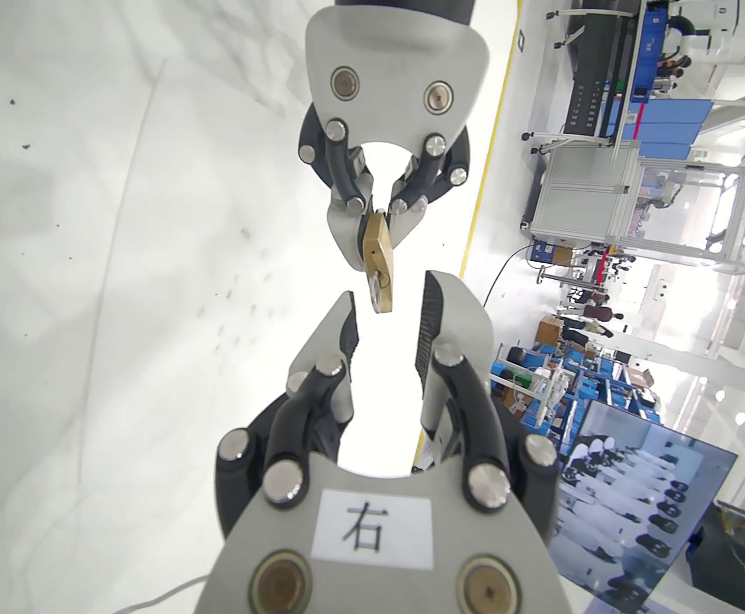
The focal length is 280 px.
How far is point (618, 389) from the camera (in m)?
4.143
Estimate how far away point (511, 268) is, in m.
3.057
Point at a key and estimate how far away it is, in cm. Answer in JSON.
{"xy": [375, 292], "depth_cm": 14.8}
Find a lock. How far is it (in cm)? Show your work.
Location: (378, 243)
Edge pixels: (375, 213), (380, 313)
Apparent size = sqrt((380 - 375)**2 + (313 - 213)**2) = 100 px
Physical size ~ 5.3 cm
Distance = focal length * physical size / apparent size = 280 * 5.3 / 100 = 14.8 cm
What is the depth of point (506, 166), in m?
2.277
